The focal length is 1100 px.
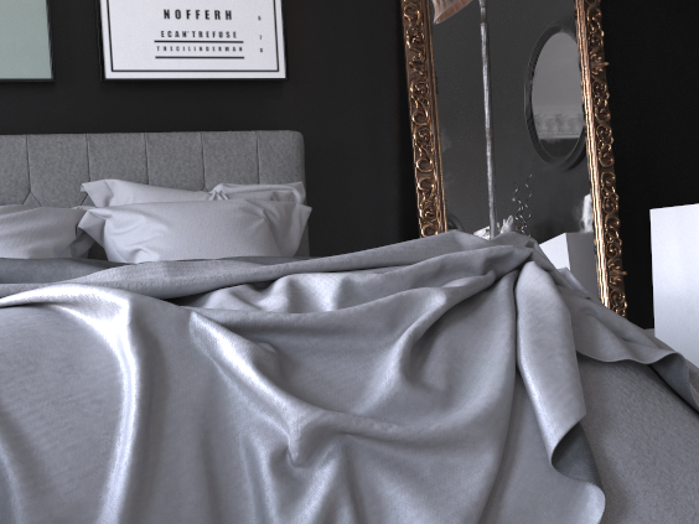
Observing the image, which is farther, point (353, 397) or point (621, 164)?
point (621, 164)

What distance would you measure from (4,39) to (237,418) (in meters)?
2.99

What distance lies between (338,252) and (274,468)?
3.03 metres

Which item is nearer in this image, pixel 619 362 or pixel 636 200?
pixel 619 362

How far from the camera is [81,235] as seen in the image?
4145 millimetres

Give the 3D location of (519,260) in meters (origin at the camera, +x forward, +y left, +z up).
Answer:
(2.39, -0.37, 0.00)

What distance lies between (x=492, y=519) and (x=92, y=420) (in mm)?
729

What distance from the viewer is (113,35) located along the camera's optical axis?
458cm

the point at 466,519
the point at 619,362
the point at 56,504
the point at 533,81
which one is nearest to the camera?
the point at 56,504

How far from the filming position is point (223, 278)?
2296mm

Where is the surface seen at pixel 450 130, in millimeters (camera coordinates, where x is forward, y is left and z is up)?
(4941, -451, 584)

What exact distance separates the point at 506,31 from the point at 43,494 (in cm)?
379

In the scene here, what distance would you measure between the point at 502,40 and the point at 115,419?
3594 mm

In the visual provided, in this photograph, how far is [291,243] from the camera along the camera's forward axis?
14.1 ft

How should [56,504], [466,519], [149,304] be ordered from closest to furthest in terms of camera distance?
[56,504] < [466,519] < [149,304]

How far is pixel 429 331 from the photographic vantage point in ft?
7.05

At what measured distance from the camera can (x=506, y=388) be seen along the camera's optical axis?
2023 mm

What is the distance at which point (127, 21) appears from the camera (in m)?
4.60

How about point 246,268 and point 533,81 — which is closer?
point 246,268

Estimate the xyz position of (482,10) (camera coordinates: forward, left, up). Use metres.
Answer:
(4.38, -0.52, 0.98)

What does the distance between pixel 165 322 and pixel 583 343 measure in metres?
0.84

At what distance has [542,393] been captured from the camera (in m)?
2.02

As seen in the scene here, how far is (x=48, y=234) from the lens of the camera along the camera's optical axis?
12.9 ft
